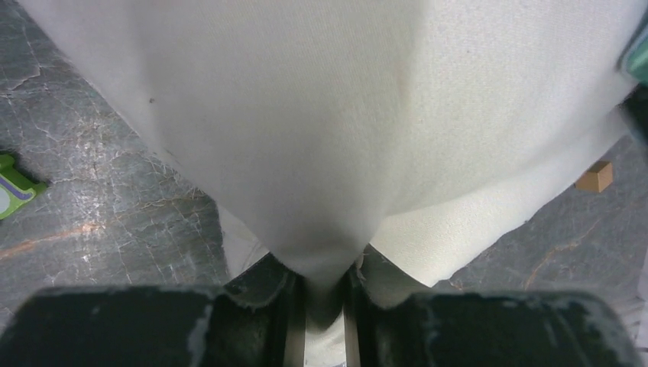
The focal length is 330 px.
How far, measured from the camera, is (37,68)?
0.601 ft

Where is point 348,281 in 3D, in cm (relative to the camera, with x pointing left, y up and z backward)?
(-0.5, -2.4, -8.0)

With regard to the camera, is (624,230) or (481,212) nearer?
(481,212)

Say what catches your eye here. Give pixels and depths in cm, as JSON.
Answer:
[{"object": "pillow", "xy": [321, 153], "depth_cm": 12.7}, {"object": "tan cube", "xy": [595, 176], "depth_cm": 41.8}, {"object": "green tile", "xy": [14, 187], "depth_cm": 17.5}]

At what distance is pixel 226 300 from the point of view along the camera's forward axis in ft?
0.113

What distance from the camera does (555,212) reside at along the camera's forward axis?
0.434 metres

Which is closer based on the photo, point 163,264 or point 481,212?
point 481,212

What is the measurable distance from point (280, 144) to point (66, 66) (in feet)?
0.510

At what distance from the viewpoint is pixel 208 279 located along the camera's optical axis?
0.247 meters

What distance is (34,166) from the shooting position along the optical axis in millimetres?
191

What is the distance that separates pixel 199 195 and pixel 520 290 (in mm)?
417

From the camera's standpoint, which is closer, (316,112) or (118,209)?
(316,112)

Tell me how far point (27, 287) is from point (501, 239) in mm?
436

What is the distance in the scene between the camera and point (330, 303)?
0.105m

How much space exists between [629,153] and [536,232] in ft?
0.745

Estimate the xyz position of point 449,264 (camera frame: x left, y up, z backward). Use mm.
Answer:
(-72, -48, -197)

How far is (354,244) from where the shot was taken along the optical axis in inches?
4.48

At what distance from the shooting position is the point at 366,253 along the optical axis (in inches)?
4.05
